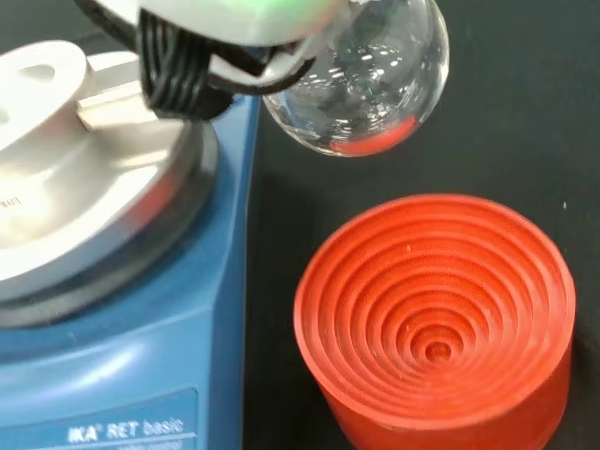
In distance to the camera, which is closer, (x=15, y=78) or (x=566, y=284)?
(x=566, y=284)

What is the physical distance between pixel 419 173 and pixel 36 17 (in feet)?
1.505

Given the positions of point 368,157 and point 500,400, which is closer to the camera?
point 500,400

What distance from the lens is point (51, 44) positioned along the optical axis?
0.265m

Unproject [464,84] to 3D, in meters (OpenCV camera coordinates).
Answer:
(0.097, -0.083, 0.364)

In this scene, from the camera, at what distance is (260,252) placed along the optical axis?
0.314 metres

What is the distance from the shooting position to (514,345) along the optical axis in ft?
0.691

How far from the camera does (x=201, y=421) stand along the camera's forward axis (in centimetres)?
19.6

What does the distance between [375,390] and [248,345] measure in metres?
0.086

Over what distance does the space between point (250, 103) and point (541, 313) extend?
17.6cm

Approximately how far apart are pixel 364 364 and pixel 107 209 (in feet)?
0.360

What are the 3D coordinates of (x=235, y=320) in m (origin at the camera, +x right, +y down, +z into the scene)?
(-0.025, 0.037, 0.236)

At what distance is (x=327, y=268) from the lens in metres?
0.237

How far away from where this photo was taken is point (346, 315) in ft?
0.760

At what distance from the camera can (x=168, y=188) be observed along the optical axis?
0.237 metres

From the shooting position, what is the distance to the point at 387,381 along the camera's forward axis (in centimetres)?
21.4

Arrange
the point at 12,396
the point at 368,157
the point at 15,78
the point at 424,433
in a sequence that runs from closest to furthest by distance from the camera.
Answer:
the point at 424,433
the point at 12,396
the point at 15,78
the point at 368,157

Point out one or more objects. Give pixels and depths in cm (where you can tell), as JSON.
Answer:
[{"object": "blue heater", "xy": [115, 339], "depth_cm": 22.6}, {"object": "clear round-bottom flask", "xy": [369, 85]}, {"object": "empty red ribbed stand", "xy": [435, 321], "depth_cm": 24.6}]
